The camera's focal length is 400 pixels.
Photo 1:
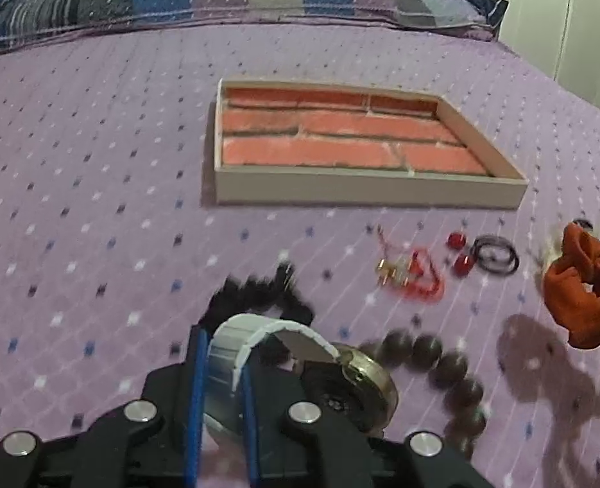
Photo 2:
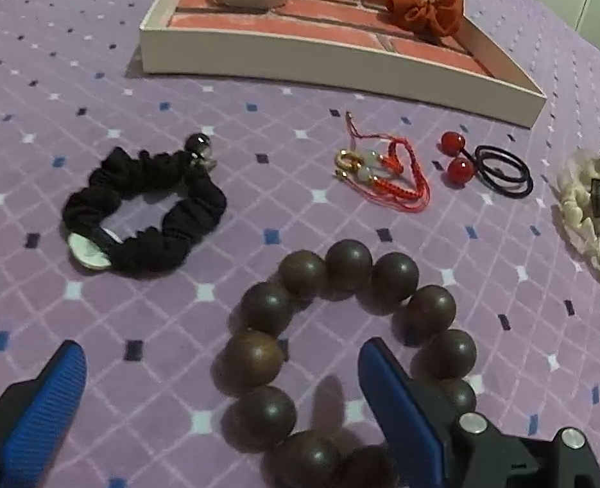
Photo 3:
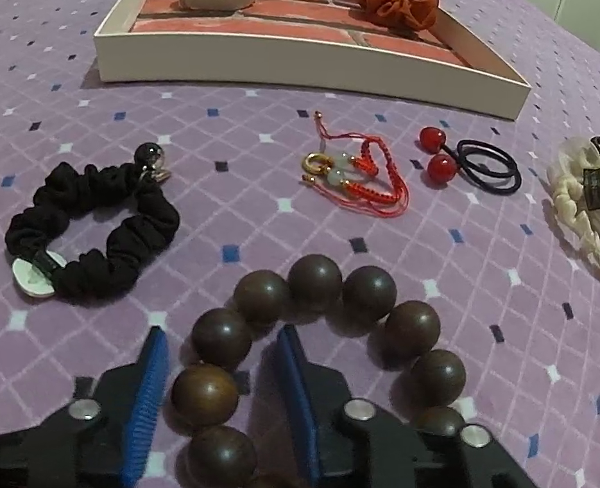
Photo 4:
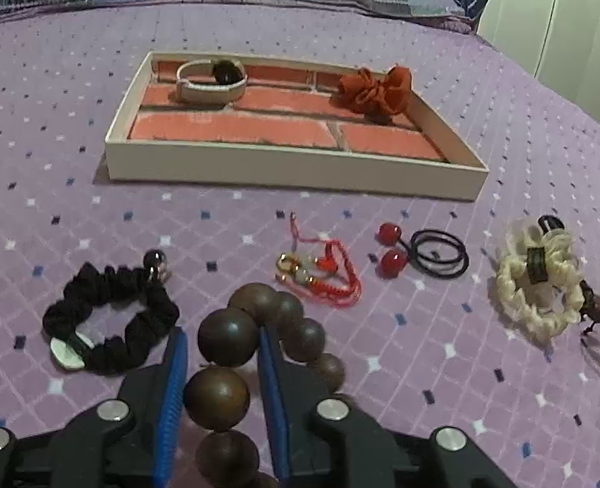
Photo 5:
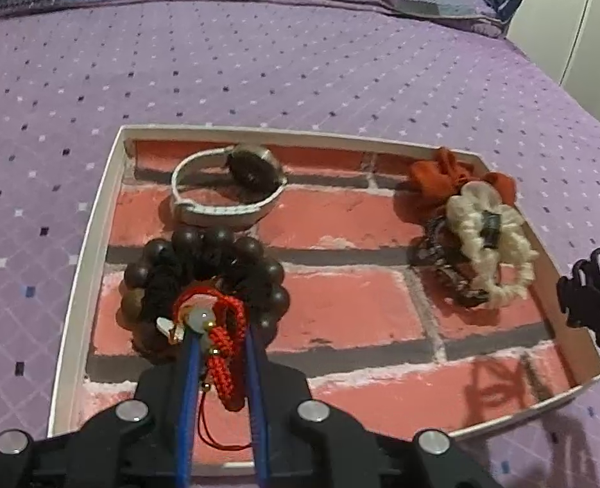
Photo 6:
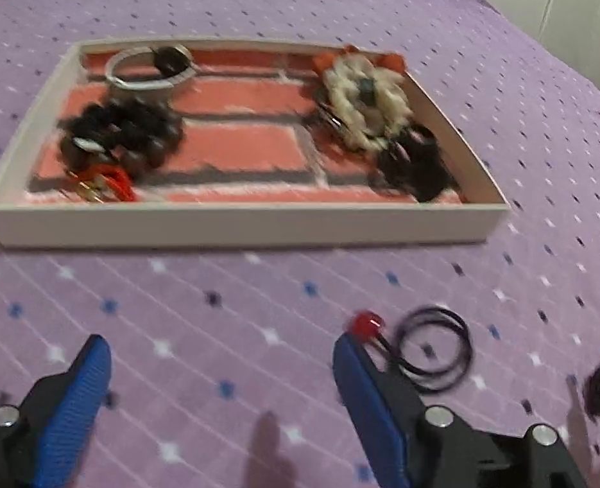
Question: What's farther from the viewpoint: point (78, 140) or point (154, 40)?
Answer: point (154, 40)

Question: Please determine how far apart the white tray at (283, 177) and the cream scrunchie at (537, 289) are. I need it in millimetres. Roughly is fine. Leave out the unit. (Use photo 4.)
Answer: 217

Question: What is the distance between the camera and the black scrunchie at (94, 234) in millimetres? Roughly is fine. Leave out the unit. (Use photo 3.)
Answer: 146

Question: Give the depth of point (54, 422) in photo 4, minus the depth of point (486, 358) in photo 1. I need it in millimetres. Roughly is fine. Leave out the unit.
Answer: -104

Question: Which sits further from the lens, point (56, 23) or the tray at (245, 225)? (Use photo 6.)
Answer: point (56, 23)

